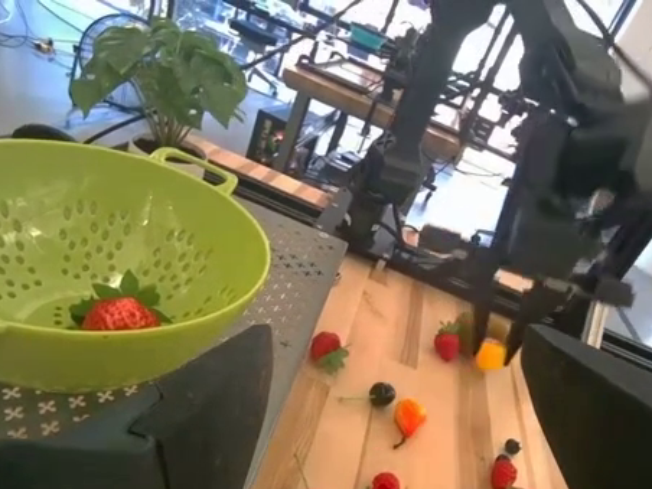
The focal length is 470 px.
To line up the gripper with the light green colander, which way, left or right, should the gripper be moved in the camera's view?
left
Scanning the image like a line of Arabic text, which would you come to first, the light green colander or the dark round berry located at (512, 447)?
the dark round berry
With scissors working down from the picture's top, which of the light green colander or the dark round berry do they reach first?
the light green colander
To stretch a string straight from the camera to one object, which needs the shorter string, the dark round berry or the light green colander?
the light green colander
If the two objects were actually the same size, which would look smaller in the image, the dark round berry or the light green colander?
the dark round berry
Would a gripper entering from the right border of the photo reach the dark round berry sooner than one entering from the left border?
yes
